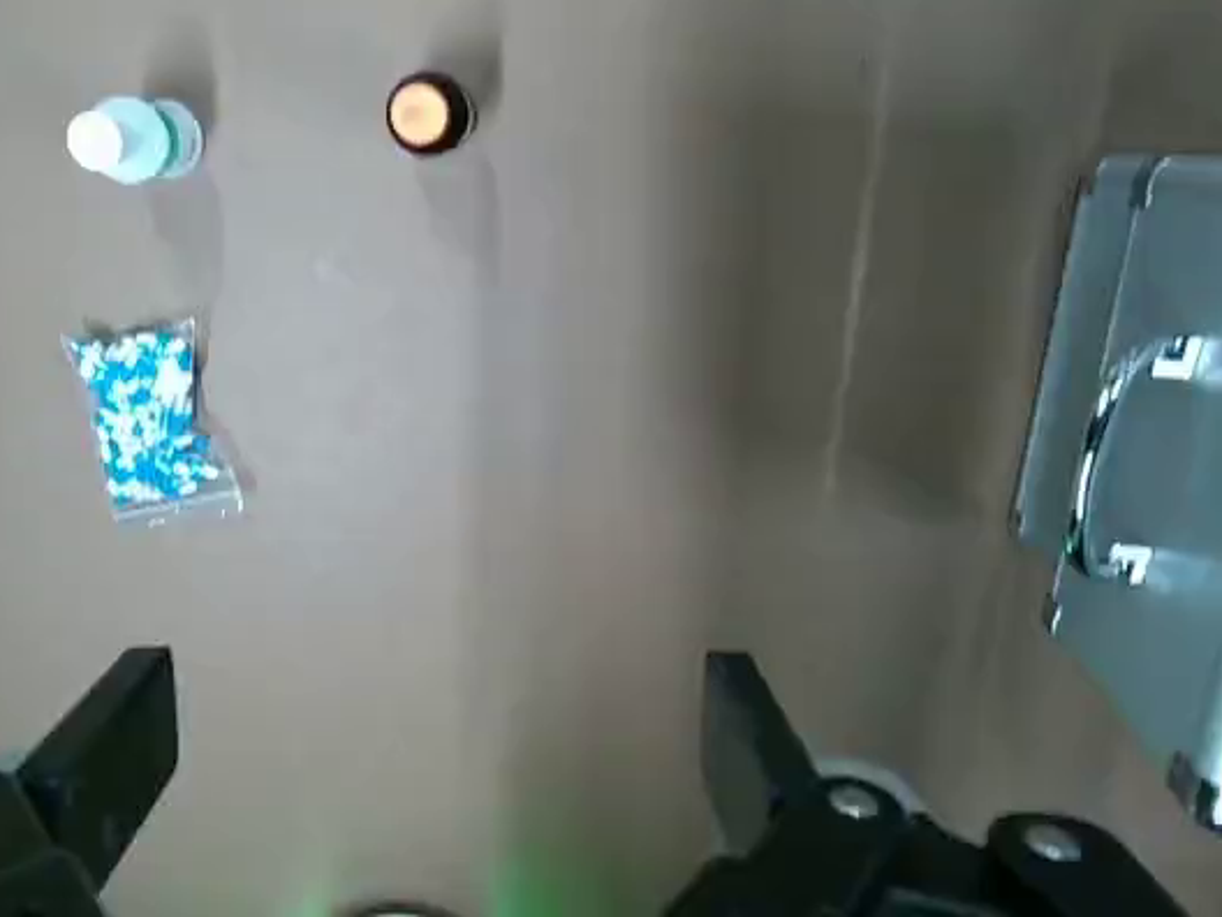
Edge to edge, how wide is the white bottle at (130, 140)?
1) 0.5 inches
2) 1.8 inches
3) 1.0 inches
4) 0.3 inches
2) 1.8 inches
